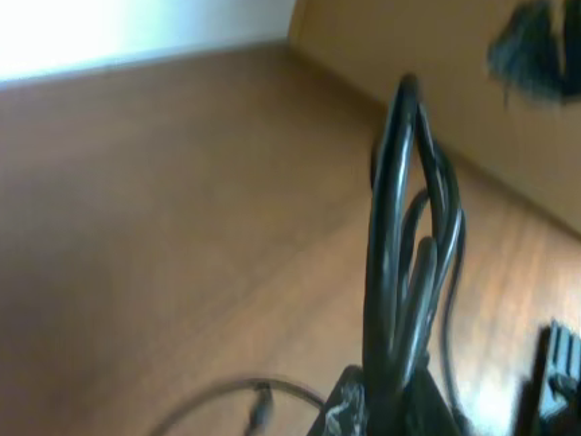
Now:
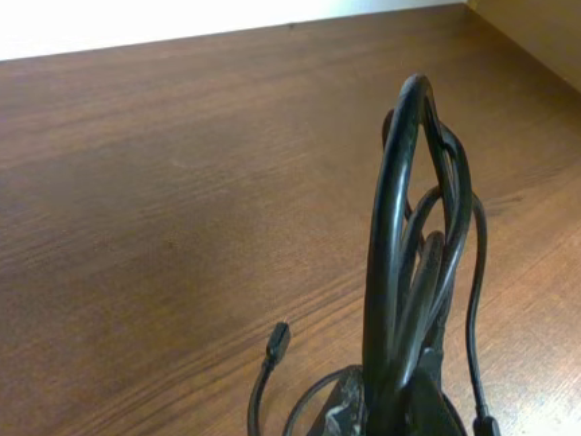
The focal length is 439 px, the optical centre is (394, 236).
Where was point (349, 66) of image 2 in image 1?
[179, 107]
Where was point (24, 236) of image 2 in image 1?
out of view
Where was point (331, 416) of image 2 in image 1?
on the gripper
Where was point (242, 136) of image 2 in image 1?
[77, 187]
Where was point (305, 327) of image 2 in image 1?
[184, 357]
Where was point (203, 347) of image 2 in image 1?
[79, 399]
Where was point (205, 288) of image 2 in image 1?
[68, 343]
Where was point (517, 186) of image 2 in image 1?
[355, 199]
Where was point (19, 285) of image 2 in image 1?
out of view
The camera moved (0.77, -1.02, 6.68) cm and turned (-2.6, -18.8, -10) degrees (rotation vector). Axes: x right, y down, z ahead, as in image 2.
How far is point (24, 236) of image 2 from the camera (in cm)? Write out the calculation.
In image 1: out of view, so can't triangulate
Estimated depth ≈ 34.5 cm
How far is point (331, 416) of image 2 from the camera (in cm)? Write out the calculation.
In image 1: it moves with the camera, so can't triangulate
Estimated depth ≈ 7.0 cm
